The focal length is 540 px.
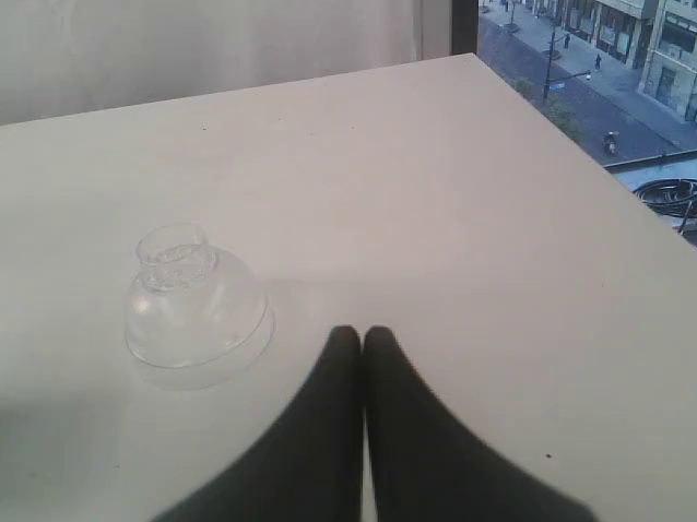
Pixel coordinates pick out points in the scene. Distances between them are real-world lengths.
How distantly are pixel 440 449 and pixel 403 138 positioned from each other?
0.515m

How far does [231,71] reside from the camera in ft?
2.405

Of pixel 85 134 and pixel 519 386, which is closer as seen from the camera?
pixel 519 386

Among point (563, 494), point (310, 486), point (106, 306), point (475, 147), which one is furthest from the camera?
point (475, 147)

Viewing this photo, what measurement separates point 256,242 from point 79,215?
0.180m

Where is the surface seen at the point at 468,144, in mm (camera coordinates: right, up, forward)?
(121, 117, 540)

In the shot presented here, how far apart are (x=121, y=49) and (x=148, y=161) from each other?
227mm

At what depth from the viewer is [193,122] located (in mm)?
637

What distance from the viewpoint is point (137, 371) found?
1.105ft

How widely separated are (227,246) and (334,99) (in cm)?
30.6

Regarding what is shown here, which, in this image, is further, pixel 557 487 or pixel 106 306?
pixel 106 306

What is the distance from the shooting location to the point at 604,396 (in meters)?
0.298

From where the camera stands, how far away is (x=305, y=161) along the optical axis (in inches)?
21.23

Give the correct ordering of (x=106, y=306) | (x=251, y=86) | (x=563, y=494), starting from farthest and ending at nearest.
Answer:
(x=251, y=86) → (x=106, y=306) → (x=563, y=494)

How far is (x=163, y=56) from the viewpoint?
707 mm

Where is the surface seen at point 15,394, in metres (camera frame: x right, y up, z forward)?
(-0.200, -0.080, 0.330)

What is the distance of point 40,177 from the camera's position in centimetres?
55.4

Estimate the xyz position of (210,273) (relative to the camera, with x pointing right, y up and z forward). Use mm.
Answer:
(-82, -7, 320)

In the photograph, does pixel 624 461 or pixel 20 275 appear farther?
pixel 20 275

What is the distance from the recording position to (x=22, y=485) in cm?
28.3

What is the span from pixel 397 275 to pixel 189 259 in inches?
5.75

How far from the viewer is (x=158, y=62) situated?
711 mm

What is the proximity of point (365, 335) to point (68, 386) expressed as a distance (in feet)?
0.940
